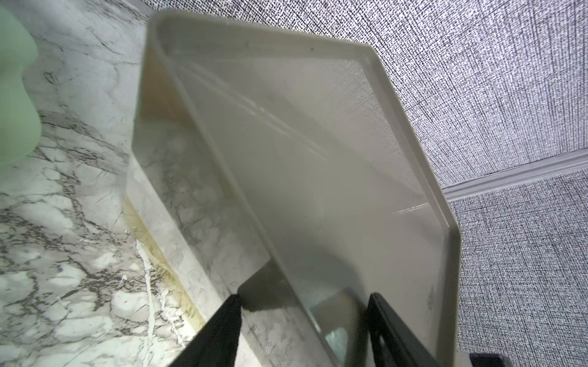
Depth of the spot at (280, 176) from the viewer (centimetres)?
8.2 centimetres
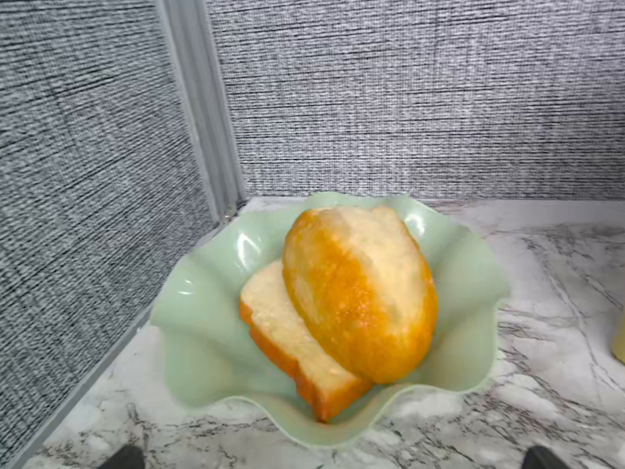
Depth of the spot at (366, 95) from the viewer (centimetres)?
45.8 centimetres
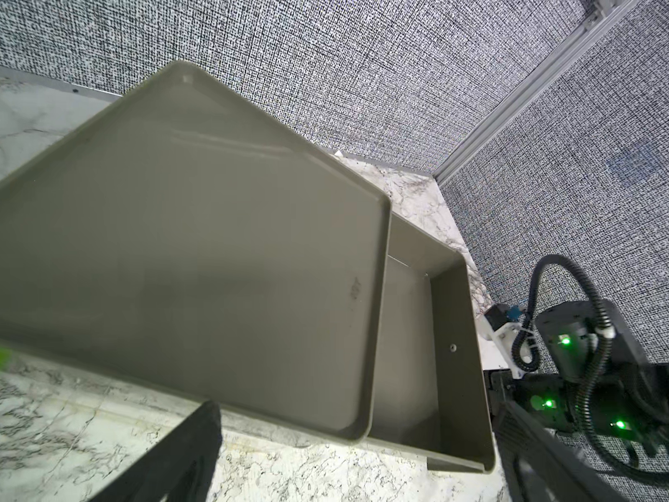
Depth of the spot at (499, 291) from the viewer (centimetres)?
72.3 centimetres
